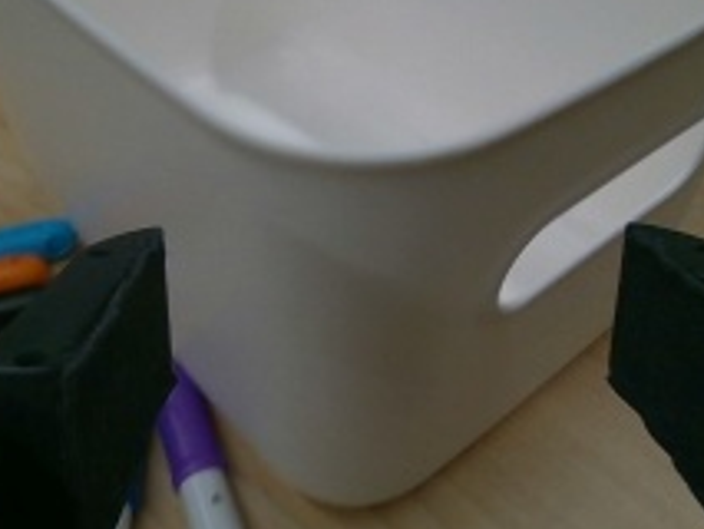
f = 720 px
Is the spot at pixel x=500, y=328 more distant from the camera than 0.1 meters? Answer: yes
